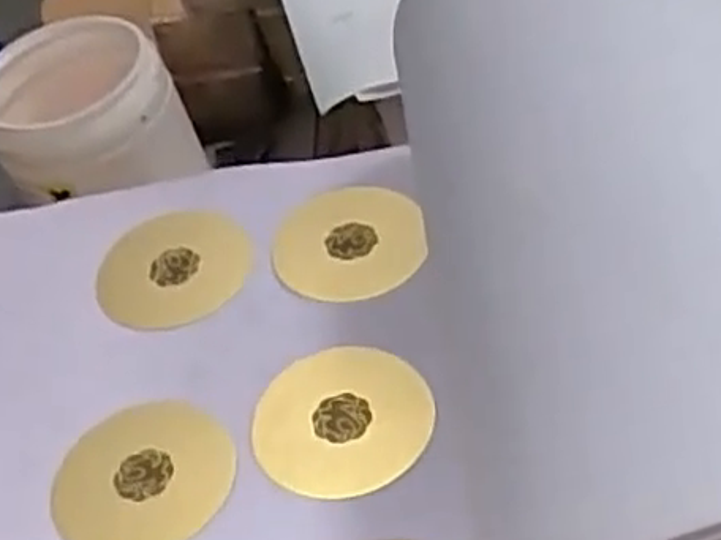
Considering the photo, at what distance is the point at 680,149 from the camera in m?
0.43

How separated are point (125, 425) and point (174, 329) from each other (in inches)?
1.76

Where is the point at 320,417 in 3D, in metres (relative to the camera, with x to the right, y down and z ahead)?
(-0.013, 0.050, 0.344)

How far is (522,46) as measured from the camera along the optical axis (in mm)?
396

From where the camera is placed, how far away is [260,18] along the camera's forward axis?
0.60 meters

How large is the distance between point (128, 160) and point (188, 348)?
0.614ft

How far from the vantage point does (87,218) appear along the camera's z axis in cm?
43.5

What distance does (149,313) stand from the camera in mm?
393

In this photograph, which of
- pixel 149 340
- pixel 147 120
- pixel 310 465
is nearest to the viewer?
pixel 310 465

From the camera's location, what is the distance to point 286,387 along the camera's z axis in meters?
0.35

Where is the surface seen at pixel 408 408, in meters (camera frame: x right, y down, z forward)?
(0.016, 0.046, 0.341)

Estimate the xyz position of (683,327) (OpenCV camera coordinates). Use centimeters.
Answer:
(15.3, 2.7, 47.8)

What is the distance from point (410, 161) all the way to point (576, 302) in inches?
4.32

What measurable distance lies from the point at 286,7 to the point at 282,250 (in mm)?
210

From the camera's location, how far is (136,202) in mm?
436

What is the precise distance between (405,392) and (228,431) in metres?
0.06

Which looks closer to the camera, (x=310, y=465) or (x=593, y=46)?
(x=310, y=465)

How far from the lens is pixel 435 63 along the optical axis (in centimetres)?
39.9

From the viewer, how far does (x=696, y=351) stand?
0.48m

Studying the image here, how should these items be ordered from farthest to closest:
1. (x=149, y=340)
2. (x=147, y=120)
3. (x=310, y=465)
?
(x=147, y=120) > (x=149, y=340) > (x=310, y=465)

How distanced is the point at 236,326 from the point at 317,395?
0.05 metres
